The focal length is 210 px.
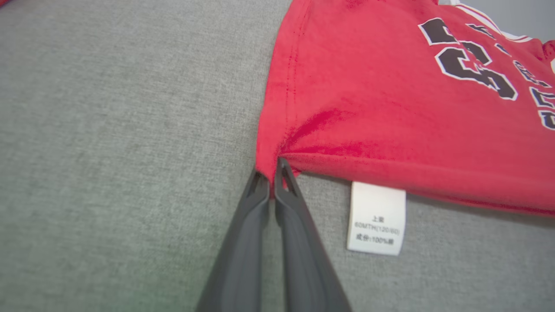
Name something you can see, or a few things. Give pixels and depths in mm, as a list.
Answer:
- white rectangular care label (376, 218): 99 mm

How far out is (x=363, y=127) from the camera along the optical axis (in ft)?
0.41

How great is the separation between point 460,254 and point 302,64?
0.14 meters

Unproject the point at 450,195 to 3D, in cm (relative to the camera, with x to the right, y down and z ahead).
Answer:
(9.4, 2.5, 11.1)

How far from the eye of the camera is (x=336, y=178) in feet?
0.37

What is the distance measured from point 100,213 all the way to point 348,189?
4.45 inches

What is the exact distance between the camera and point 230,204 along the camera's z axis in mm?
95

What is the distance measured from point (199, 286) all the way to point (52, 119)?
0.11 m

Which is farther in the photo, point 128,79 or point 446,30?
point 446,30

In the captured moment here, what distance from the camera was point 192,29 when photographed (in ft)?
0.50

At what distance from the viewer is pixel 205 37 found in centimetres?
14.9

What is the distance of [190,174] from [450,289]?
0.430 feet

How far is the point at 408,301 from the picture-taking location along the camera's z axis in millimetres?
88

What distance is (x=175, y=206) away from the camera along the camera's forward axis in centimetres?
9.1

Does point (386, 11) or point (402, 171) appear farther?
point (386, 11)

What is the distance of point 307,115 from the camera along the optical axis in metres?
0.12

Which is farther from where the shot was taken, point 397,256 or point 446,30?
point 446,30

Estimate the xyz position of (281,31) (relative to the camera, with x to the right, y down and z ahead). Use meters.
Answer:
(0.004, -0.091, 0.162)
